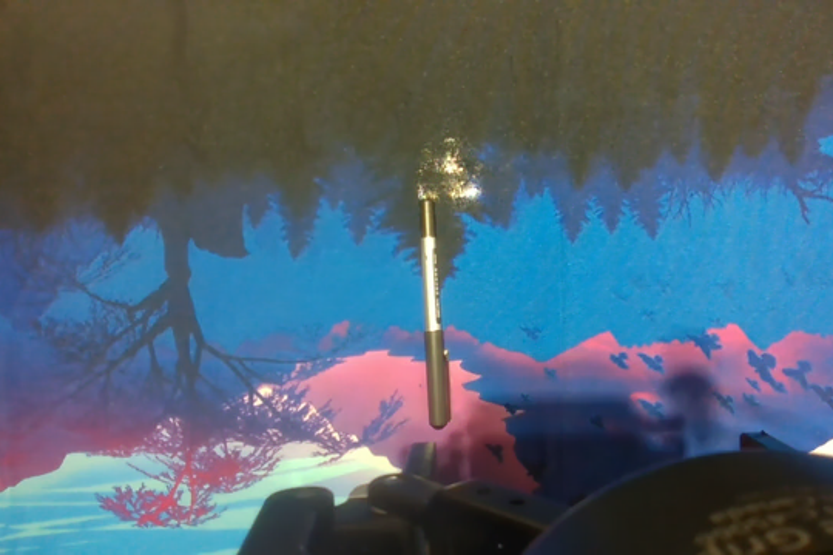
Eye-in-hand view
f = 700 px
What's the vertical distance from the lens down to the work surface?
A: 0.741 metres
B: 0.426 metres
B
